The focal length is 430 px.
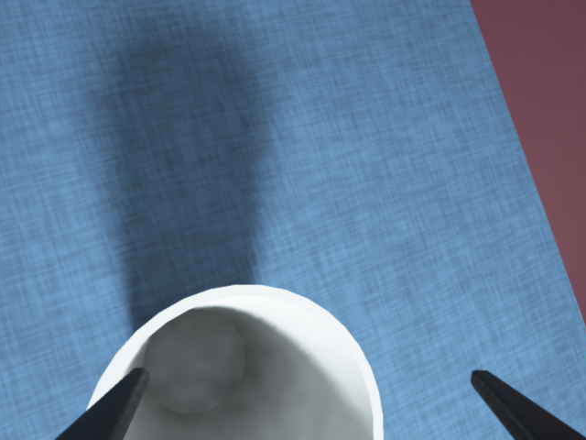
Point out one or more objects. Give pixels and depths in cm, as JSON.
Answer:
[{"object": "cup", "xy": [248, 371], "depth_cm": 21.6}]

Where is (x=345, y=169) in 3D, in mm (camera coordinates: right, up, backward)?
(31, 31, -261)

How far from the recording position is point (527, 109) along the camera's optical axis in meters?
1.473

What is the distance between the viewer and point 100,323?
0.674 ft

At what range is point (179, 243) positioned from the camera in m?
0.223

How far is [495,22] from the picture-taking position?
1473 mm

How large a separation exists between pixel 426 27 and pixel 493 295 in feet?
0.600

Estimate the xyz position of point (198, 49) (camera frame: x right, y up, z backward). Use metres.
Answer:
(-0.054, 0.096, -0.239)

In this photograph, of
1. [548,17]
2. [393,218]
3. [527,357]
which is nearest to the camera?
[393,218]

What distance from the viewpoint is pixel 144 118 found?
0.224 m

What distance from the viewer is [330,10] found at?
271 mm

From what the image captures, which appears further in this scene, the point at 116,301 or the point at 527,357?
the point at 527,357

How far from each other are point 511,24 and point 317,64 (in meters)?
1.538

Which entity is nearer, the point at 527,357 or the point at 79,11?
the point at 79,11

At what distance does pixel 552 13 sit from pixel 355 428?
1.868 m

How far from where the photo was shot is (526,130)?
146.1cm

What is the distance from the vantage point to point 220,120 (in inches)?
9.37

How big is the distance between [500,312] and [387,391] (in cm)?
9.5
